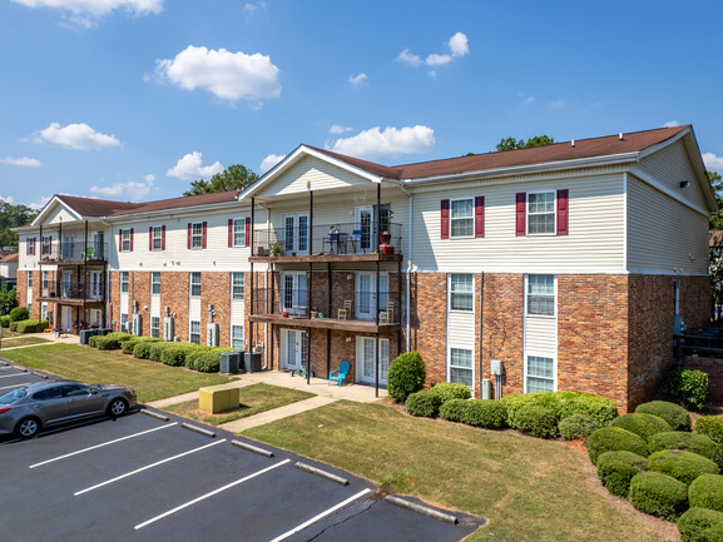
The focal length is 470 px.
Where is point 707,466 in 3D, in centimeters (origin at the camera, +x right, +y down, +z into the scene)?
(697, 394, 931)

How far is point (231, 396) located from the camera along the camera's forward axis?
52.6 feet

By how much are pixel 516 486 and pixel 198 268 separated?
21.0 meters

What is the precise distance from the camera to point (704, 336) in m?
18.5

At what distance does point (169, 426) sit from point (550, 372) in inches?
478

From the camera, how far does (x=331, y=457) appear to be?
11.9 meters

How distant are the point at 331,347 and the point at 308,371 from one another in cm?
151

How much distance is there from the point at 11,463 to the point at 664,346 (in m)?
20.4

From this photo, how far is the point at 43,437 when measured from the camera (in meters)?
13.8

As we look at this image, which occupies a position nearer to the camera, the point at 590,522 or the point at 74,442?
the point at 590,522

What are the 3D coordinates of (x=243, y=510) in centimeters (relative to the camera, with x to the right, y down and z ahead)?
(-235, 477, 936)

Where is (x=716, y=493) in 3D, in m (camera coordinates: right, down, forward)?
(6.30, 3.96, 8.21)

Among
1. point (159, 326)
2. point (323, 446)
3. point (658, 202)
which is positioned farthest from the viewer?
point (159, 326)

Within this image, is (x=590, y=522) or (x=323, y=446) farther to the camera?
(x=323, y=446)

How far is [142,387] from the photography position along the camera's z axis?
63.1ft

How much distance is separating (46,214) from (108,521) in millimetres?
34164

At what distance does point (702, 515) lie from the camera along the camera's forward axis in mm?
7721

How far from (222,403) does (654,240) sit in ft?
52.3

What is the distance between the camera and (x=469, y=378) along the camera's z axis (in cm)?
1665

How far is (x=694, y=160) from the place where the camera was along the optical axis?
1963 cm

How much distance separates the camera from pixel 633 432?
11448mm

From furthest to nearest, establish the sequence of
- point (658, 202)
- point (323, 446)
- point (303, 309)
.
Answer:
point (303, 309) → point (658, 202) → point (323, 446)

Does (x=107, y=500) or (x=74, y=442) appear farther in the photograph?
(x=74, y=442)
